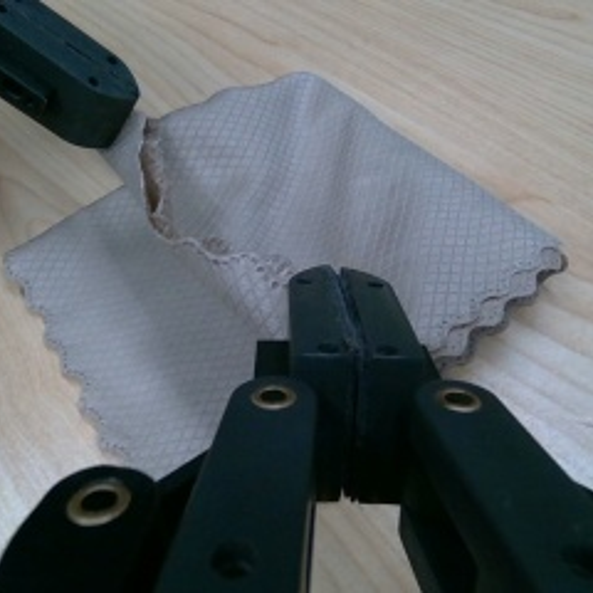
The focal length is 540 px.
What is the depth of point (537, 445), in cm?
6.2
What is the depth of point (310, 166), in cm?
18.2
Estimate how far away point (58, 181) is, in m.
0.206
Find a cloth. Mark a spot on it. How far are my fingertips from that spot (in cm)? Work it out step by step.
Where the fingertips would meet: at (333, 327), depth ≈ 11.2 cm
Cloth: at (277, 186), depth ≈ 17.8 cm
Forward = object depth − fingertip depth = 17.8 − 11.2 = 6.6 cm
Right of the fingertips ≈ -1.3 cm
Down from the fingertips ≈ -4.3 cm
Distance = √(forward² + right² + down²) = √(6.6² + (-1.3)² + (-4.3)²) = 8.0 cm
